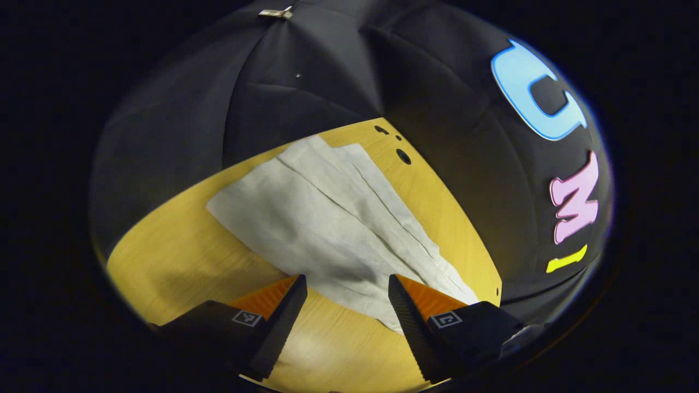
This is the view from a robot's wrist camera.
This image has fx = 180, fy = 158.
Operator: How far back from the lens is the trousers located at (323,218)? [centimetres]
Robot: 17.8 cm from the camera.
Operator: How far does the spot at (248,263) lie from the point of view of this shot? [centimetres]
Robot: Depth: 11.6 cm.
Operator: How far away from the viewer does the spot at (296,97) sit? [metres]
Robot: About 0.443 m.
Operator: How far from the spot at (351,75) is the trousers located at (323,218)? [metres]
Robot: Around 0.518 m, point to point.
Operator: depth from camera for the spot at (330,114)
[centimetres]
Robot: I'd say 52.5 cm.
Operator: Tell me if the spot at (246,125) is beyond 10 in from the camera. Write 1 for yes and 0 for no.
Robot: 1
